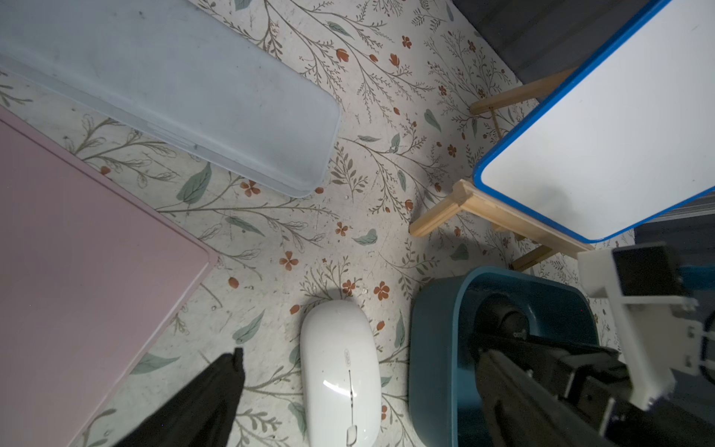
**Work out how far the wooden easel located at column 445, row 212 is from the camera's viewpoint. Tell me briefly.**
I'd estimate 23.7 centimetres.

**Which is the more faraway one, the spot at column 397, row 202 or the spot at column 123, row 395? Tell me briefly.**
Farther: the spot at column 397, row 202

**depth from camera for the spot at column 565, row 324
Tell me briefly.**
It's about 31.4 centimetres away.

